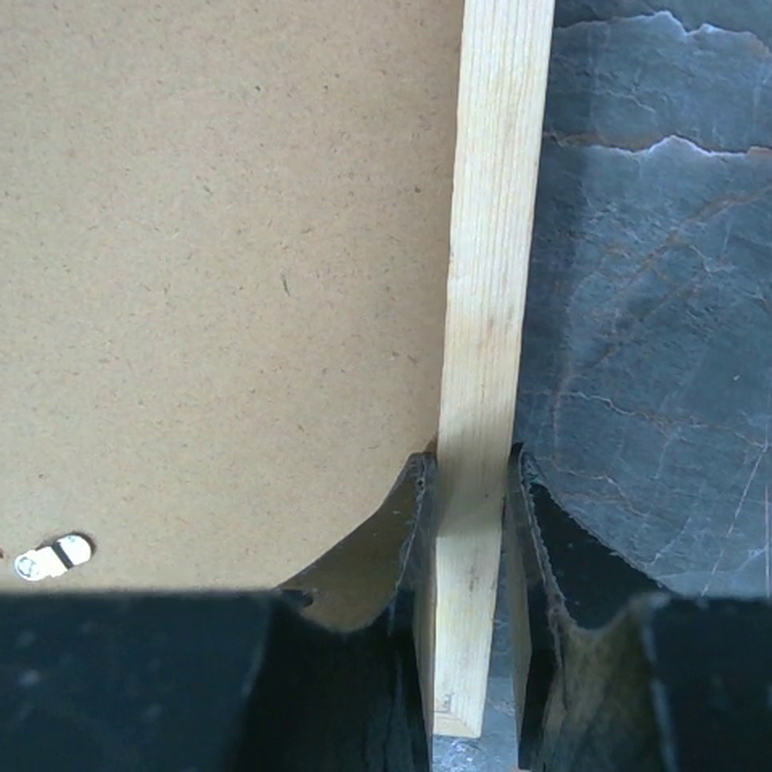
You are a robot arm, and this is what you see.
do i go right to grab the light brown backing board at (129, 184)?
No.
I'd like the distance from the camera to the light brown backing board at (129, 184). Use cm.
Roughly 13.7 cm.
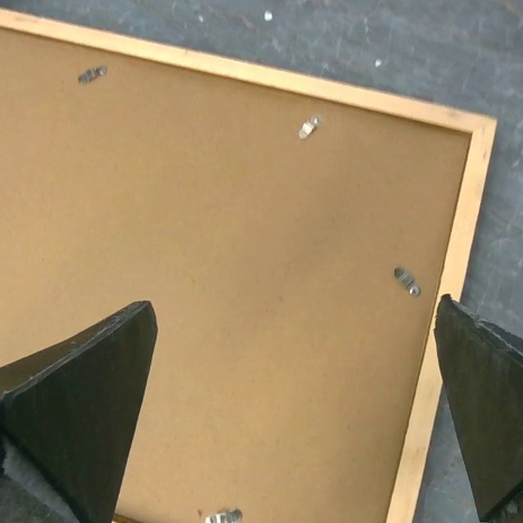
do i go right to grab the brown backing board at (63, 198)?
No.
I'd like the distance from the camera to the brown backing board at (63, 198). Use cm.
Roughly 35.4 cm.
